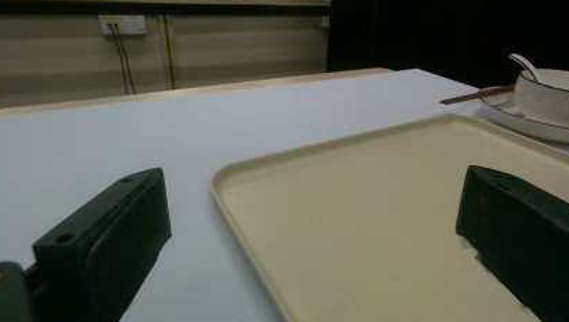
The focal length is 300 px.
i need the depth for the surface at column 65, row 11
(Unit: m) 1.133
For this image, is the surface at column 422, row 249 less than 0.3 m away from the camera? Yep.
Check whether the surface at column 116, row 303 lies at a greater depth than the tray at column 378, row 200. Nope.
